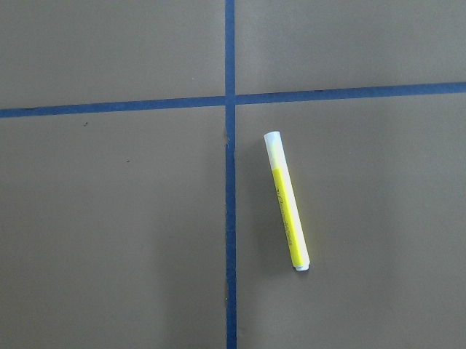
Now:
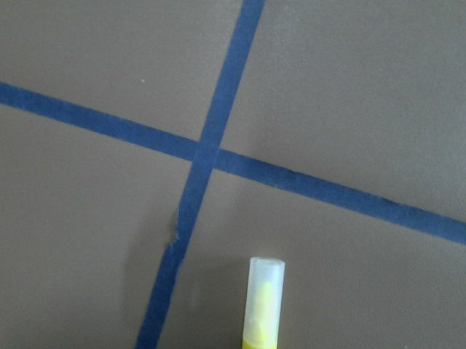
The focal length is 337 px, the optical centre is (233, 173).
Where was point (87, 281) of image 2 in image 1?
[196, 172]
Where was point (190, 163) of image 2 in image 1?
[224, 106]
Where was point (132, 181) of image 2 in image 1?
[201, 122]
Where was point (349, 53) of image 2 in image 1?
[279, 34]
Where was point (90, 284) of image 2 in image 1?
[197, 173]
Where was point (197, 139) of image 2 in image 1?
[224, 94]
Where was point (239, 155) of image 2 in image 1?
[244, 94]
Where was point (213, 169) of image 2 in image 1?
[235, 105]
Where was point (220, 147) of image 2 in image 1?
[236, 94]
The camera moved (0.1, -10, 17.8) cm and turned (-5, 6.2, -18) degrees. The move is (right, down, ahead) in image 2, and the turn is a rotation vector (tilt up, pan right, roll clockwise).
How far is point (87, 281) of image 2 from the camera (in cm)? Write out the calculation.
In image 1: (196, 172)
Lens distortion: small
Corrected for the turn = (196, 172) rotated by (5, -6.2, 18) degrees = (166, 125)
Shift in y = 125 - 281 = -156 px
Pixels from centre = 125 - 173 = -48 px
Depth = (focal length · move down - pixels from centre · move ahead) / shift = (337 · (-10) - (-48) · 17.8) / (-156) = (-3370 - (-854.4)) / (-156) = -2515.6 / (-156) = 16.1 cm
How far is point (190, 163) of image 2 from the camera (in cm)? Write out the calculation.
In image 1: (224, 106)
Lens distortion: small
Corrected for the turn = (224, 106) rotated by (5, -6.2, 18) degrees = (214, 70)
Shift in y = 70 - 163 = -93 px
Pixels from centre = 70 - 173 = -103 px
Depth = (focal length · move down - pixels from centre · move ahead) / shift = (337 · (-10) - (-103) · 17.8) / (-93) = (-3370 - (-1833.4)) / (-93) = -1536.6 / (-93) = 16.5 cm
